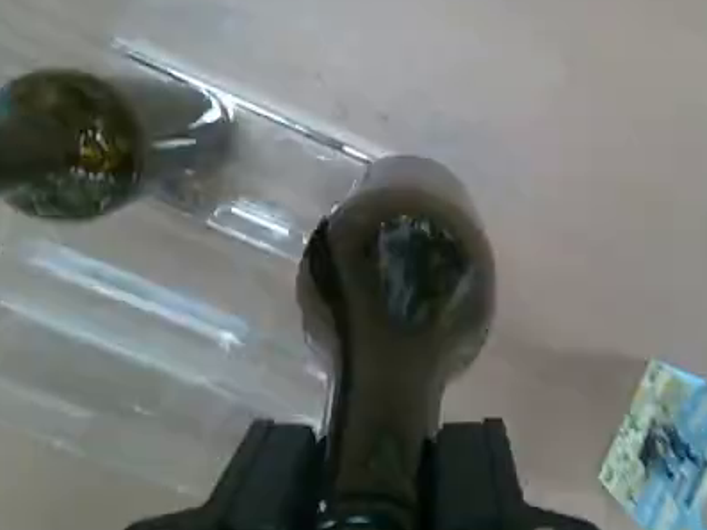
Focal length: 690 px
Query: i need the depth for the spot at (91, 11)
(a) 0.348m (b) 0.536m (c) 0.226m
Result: b
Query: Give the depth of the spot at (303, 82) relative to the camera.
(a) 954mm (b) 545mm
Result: b
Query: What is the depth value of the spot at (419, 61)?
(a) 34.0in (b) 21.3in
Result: b
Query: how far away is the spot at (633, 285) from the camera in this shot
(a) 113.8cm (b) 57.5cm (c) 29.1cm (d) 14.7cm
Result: b
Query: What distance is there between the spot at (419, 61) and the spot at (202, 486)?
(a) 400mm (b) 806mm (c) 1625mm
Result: a
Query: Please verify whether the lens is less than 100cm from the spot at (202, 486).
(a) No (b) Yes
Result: b
